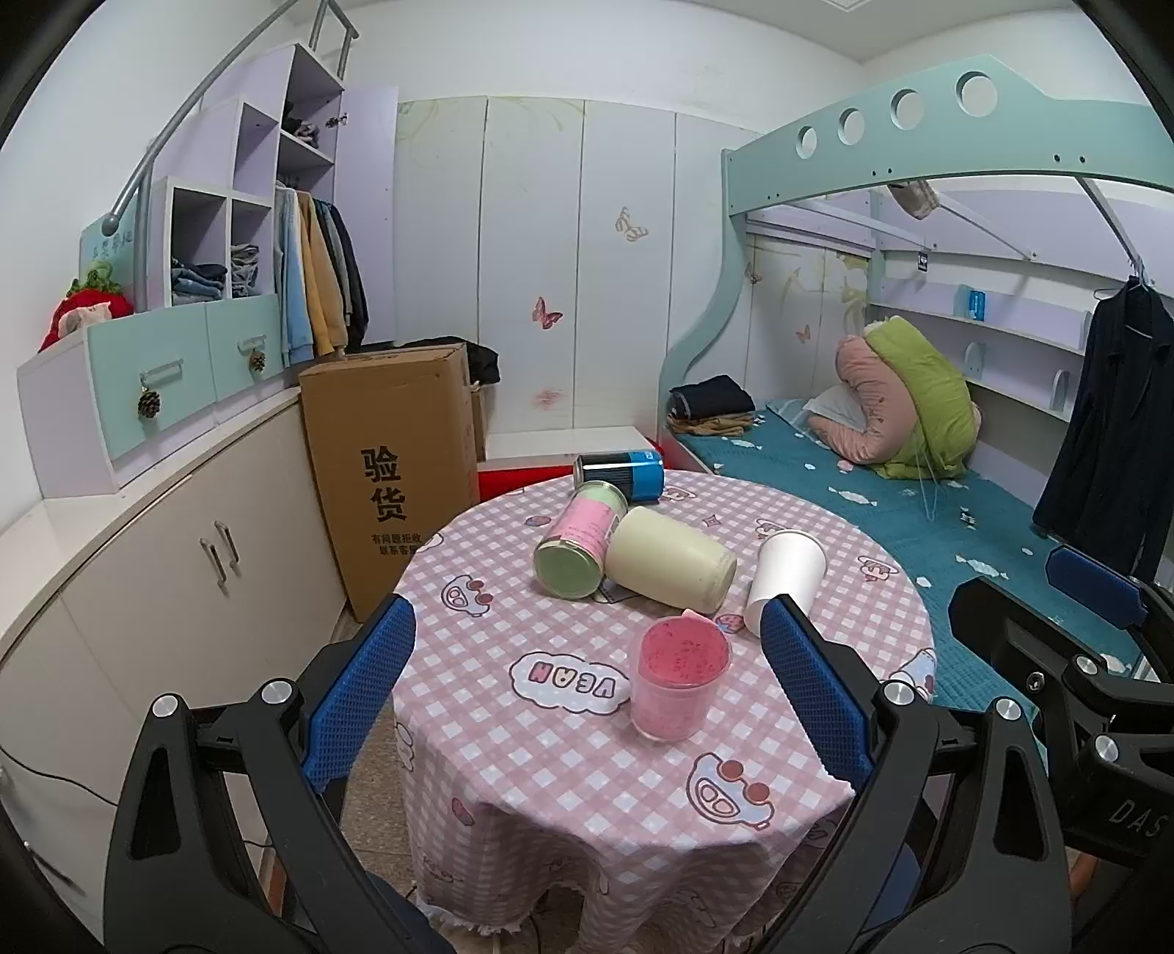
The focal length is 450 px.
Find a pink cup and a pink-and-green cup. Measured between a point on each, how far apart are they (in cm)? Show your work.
Pink cup: at (679, 679), depth ~ 24.8 cm
Pink-and-green cup: at (580, 540), depth ~ 40.1 cm
Gap in the image plane ~ 8.9 cm
Depth gap = 40.1 - 24.8 = 15.3 cm
Straight-line distance = sqrt(gap in the image plane**2 + depth gap**2) = sqrt(8.9**2 + 15.3**2) = 17.7 cm
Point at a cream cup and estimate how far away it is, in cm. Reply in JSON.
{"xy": [672, 560], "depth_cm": 37.8}
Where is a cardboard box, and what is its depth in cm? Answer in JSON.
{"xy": [397, 470], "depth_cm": 113.5}
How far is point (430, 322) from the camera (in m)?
1.651
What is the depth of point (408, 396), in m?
1.061
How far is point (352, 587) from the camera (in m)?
1.264
